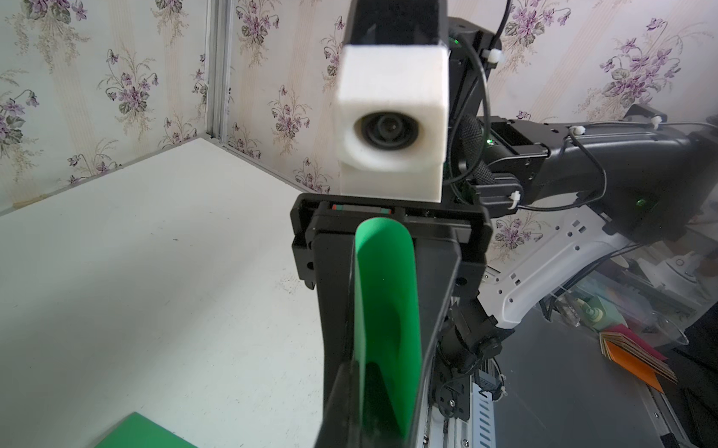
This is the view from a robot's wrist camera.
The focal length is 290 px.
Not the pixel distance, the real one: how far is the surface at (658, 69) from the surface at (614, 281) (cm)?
62.1 centimetres
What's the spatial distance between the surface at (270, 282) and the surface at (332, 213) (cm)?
42.7 centimetres
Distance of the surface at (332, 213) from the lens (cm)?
14.9 centimetres
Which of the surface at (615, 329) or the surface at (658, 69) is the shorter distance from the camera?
The surface at (658, 69)
